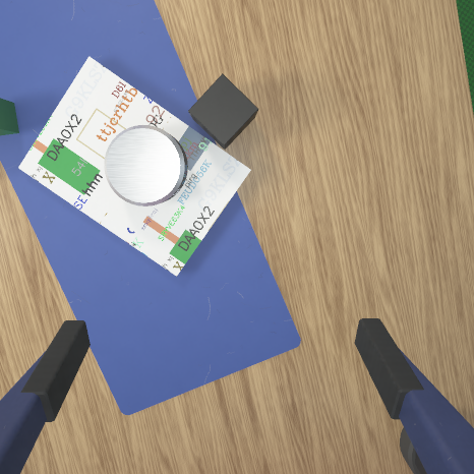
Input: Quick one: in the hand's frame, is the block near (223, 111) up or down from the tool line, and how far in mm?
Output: Should be 51 mm up.
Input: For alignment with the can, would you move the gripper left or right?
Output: That's left.
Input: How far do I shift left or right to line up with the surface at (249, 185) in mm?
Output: It's 33 mm right.
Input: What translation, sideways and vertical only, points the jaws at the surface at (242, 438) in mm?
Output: Shift 26 mm right and 340 mm down.
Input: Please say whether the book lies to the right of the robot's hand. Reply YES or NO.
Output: NO
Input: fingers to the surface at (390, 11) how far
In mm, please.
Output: 406 mm from the fingertips.
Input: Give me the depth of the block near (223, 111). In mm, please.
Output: Depth: 325 mm.
